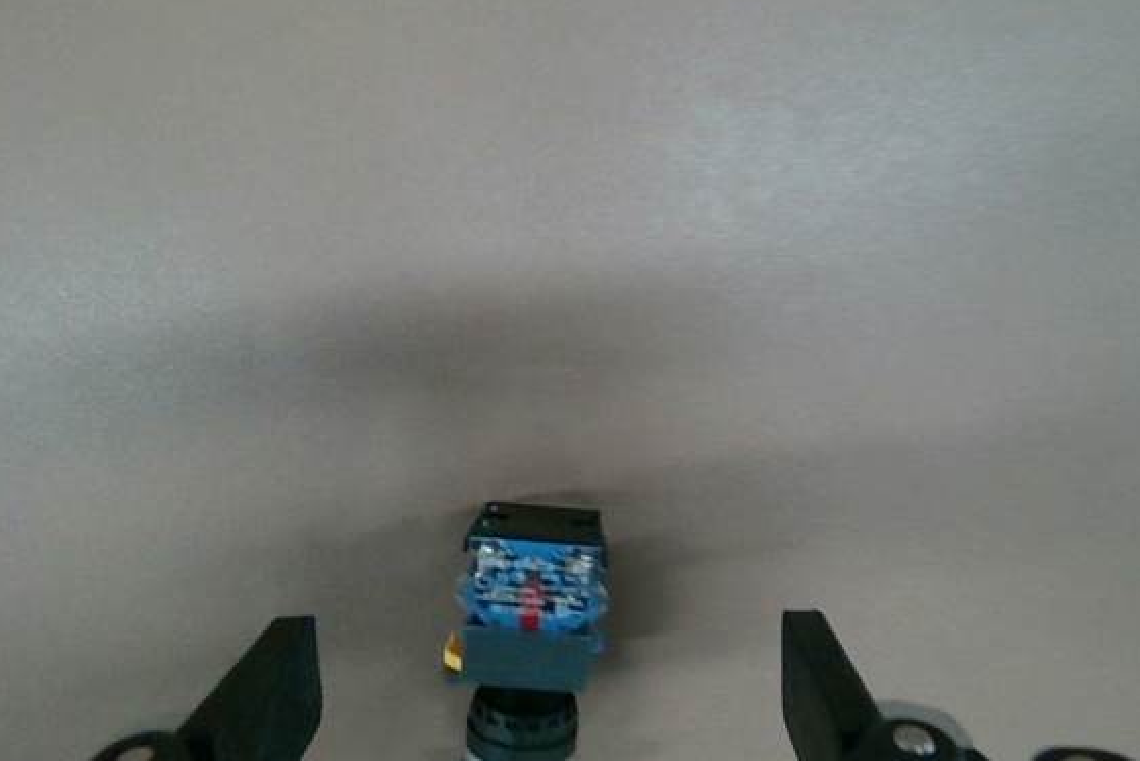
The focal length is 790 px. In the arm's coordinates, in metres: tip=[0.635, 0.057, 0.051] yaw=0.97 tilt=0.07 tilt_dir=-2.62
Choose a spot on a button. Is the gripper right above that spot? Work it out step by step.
Button: at (533, 604)
Going straight down, the gripper lands at: (565, 567)
Error right in the image ≈ -0.007 m
Error up in the image ≈ -0.009 m
Image right, in the arm's axes = (cos(yaw), sin(yaw)) = (cos(0.97), sin(0.97)) = (0.565, 0.825)
Image up, in the arm's axes = (-sin(yaw), cos(yaw)) = (-0.825, 0.565)
Move = error right × image right + error up × image up = -0.007 × (0.565, 0.825) + (-0.009) × (-0.825, 0.565) = (0.003, -0.011) m
New position = tip + move = (0.635, 0.057) + (0.003, -0.011) = (0.638, 0.046) m
Length of the move = √(0.003² + (-0.011)²) = 0.011 m
Lined up (within 0.02 m)? 0.011 < 0.02, so yes
